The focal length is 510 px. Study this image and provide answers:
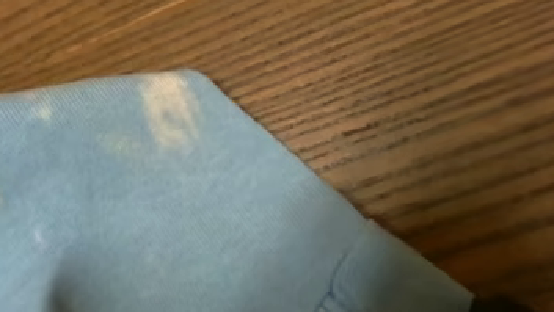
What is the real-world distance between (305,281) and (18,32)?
102 millimetres

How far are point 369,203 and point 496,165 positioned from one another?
0.026 metres

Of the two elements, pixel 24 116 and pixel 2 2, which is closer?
pixel 24 116

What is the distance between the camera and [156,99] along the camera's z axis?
0.119m

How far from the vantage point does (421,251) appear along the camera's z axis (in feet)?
0.353

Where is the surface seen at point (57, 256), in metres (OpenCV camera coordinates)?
(-0.053, 0.024, 0.118)

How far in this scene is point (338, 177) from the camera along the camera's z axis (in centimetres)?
11.3

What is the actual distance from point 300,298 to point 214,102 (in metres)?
0.048

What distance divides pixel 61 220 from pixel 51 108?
0.088 feet

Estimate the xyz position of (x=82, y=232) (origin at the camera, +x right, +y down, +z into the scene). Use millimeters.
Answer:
(-46, 18, 118)

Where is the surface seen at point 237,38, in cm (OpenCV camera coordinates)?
(-1.0, -2.9, 12.3)

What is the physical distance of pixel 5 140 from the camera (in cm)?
11.4

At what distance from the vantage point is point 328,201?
112 mm

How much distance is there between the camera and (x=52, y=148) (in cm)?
11.7

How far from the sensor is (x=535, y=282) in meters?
0.103

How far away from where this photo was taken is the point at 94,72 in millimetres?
128

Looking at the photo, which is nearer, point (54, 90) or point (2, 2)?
point (54, 90)

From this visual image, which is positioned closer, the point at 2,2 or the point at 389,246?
the point at 389,246

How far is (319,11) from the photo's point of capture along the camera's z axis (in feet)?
0.395

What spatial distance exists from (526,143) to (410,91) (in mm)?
25
